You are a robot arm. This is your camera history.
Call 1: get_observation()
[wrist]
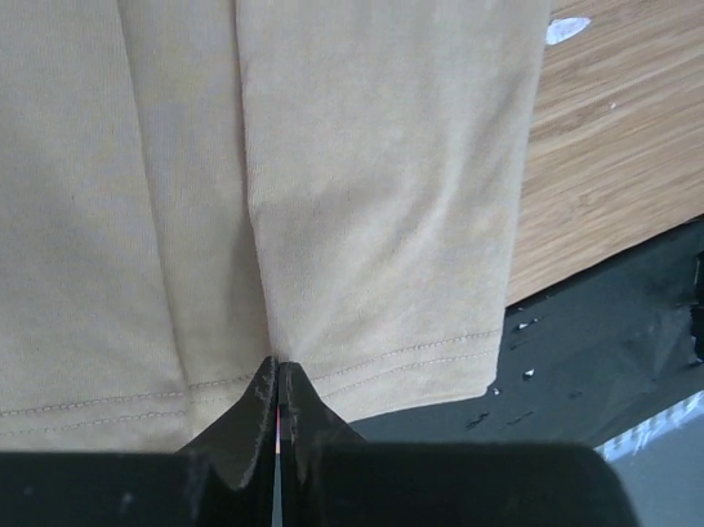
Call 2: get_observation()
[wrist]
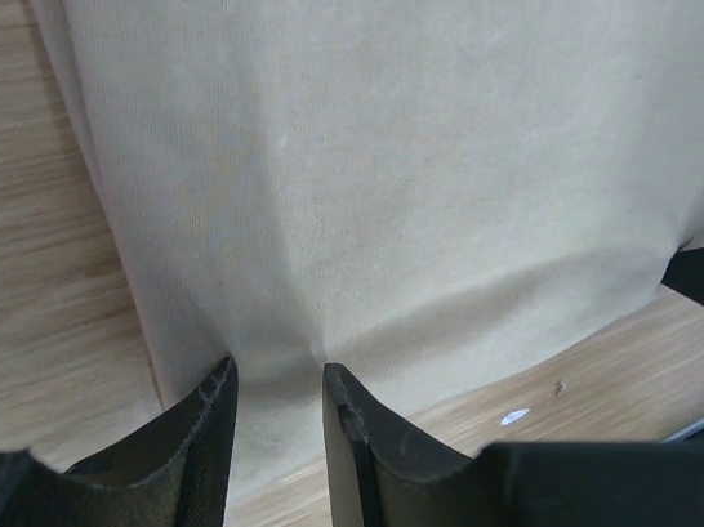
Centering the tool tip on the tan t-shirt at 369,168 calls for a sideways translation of 25 mm to the right.
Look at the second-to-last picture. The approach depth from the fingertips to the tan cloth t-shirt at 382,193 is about 50 mm.
